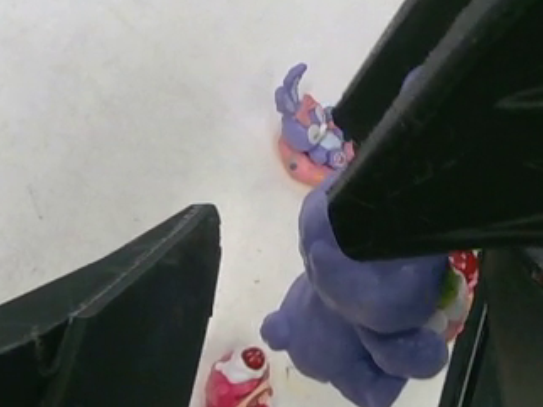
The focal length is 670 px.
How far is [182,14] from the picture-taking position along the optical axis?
1.692 ft

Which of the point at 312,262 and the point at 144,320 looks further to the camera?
the point at 312,262

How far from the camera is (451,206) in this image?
0.097 meters

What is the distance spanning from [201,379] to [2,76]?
0.241 meters

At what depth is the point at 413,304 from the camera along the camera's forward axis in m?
0.129

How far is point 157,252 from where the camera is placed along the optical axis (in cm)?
11.8

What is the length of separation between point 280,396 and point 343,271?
1.059 ft

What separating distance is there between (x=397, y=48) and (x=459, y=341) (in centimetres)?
38.7

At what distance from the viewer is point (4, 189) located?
0.443 metres

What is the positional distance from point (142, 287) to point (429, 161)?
0.049 meters

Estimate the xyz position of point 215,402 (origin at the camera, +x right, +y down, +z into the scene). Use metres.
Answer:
(-0.029, 0.109, 0.384)

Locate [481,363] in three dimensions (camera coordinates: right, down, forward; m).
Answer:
(0.150, 0.115, 0.468)

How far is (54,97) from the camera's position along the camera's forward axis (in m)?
0.471

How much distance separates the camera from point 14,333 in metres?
0.085

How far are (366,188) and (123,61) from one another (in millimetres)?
420

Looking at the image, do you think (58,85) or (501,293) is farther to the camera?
(58,85)

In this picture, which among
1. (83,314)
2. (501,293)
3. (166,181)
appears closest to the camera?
(83,314)

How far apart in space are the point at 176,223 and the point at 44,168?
34.1 cm

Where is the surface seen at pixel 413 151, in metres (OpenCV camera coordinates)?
(0.021, -0.008, 0.095)

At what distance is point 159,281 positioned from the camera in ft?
0.379

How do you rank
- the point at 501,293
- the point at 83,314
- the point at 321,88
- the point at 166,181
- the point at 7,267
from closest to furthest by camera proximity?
1. the point at 83,314
2. the point at 501,293
3. the point at 7,267
4. the point at 166,181
5. the point at 321,88

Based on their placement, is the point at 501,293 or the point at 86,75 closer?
the point at 501,293

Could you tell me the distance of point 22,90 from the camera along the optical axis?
46.9 centimetres
